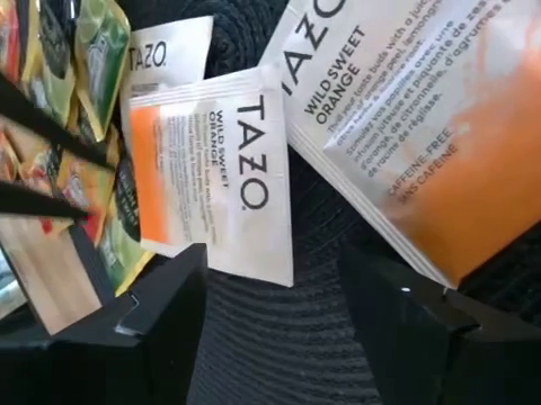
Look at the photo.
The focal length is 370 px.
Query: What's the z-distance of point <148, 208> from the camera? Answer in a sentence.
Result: From the viewpoint of this photo, point <148, 208> is 16 centimetres away.
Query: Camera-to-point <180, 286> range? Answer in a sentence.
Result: From the lens, point <180, 286> is about 7 centimetres away.
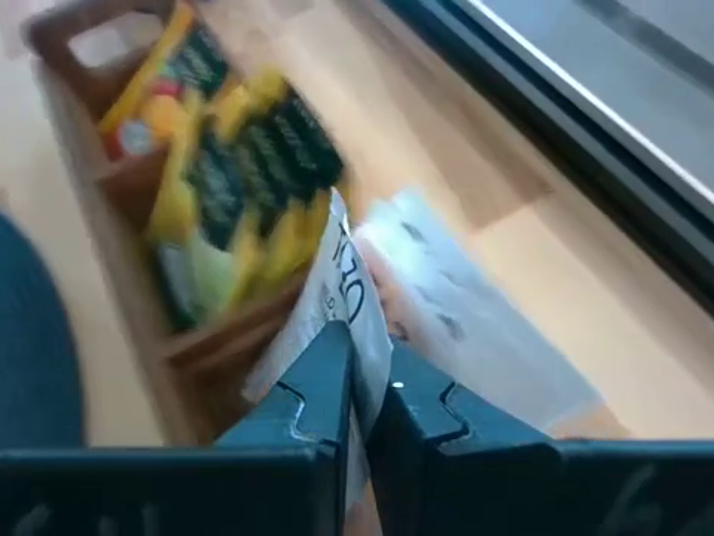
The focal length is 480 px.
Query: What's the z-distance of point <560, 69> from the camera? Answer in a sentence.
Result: From the viewpoint of this photo, point <560, 69> is 23 centimetres away.
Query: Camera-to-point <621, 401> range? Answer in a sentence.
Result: From the lens, point <621, 401> is about 18 centimetres away.
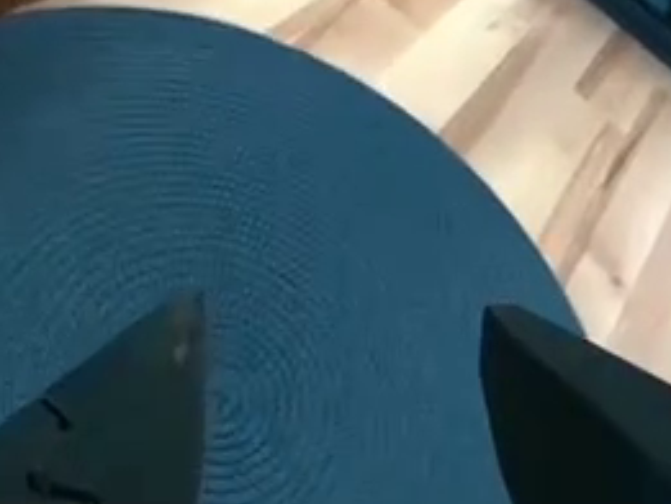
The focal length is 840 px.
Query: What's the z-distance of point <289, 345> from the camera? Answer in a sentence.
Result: From the viewpoint of this photo, point <289, 345> is 34 centimetres away.
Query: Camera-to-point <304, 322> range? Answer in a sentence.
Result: From the lens, point <304, 322> is about 35 centimetres away.
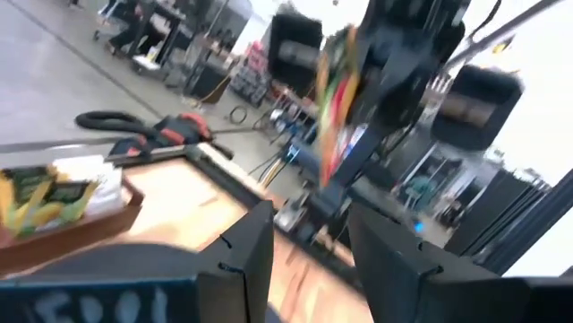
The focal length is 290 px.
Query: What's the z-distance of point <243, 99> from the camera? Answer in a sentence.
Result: From the viewpoint of this photo, point <243, 99> is 516 centimetres away.
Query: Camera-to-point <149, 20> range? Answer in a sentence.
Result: From the lens, point <149, 20> is about 369 centimetres away.
